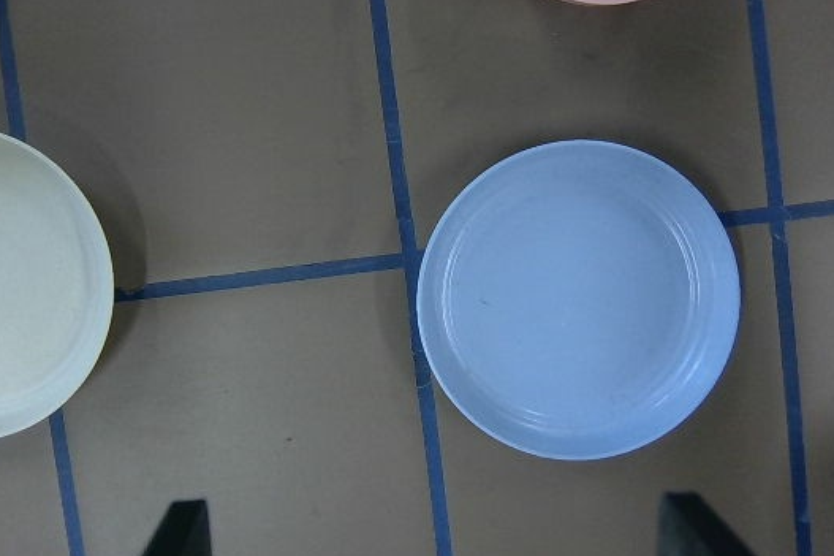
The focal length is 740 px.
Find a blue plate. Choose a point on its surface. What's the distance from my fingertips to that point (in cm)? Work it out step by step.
Where the fingertips would meet: pixel (429, 512), depth ~ 16.0 cm
Blue plate: pixel (576, 298), depth ~ 47.7 cm
Forward = object depth - fingertip depth = 47.7 - 16.0 = 31.7 cm
Right of the fingertips ~ 11.9 cm
Down from the fingertips ~ -2.4 cm
Distance = sqrt(forward**2 + right**2 + down**2) = sqrt(31.7**2 + 11.9**2 + (-2.4)**2) = 33.9 cm
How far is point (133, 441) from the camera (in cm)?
49.6
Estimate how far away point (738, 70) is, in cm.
47.3
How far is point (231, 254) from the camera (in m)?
0.487
